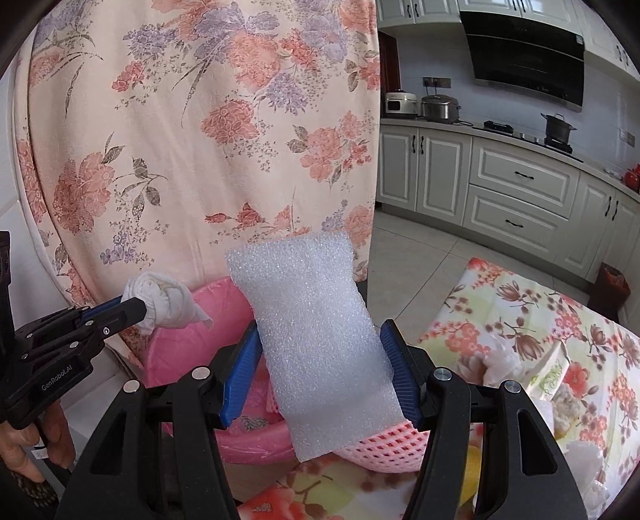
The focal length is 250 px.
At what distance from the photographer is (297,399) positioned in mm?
94

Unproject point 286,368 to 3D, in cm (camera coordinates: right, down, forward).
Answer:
(-1.5, 4.7, 10.0)

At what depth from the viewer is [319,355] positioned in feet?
0.330

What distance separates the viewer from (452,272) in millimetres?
1312

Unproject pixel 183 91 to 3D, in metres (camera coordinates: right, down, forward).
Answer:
(-0.189, -0.234, 0.247)

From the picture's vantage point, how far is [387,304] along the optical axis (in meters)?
1.182

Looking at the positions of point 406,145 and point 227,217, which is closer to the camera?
point 227,217

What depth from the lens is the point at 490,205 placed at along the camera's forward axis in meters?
1.296

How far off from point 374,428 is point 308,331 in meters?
0.054

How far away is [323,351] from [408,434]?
135mm

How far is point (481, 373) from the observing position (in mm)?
238

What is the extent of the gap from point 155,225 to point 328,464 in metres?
0.368

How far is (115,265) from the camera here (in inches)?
9.26

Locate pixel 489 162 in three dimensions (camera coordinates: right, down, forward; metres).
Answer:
(1.033, -0.600, 1.174)

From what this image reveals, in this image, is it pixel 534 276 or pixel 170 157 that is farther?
pixel 534 276

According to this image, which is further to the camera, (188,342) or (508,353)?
(188,342)

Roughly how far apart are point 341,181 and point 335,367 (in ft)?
1.570

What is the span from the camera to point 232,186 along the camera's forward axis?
35.5cm

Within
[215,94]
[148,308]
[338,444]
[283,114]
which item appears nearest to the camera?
[338,444]

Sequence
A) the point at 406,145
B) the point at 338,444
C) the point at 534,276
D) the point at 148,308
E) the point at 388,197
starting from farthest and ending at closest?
the point at 388,197 → the point at 406,145 → the point at 534,276 → the point at 148,308 → the point at 338,444

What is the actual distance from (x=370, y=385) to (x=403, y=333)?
1025mm

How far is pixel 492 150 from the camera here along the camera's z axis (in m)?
1.123

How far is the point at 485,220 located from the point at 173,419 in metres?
1.768
